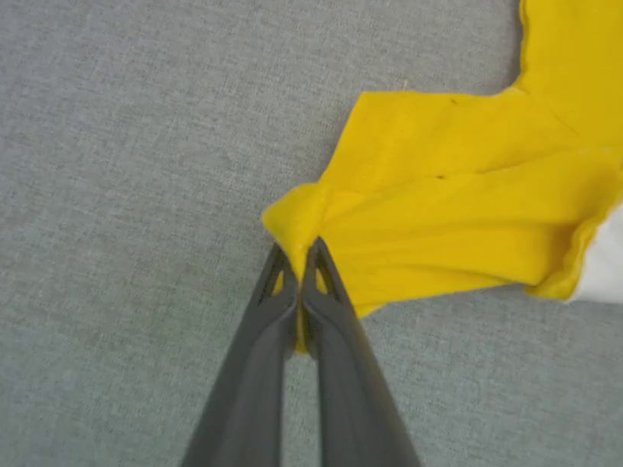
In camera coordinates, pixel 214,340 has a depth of 14 cm.
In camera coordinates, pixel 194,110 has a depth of 15 cm.
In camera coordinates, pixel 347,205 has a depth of 13 cm.
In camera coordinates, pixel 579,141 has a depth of 16 cm.
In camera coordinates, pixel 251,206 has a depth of 15 cm.
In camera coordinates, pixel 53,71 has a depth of 14 cm.
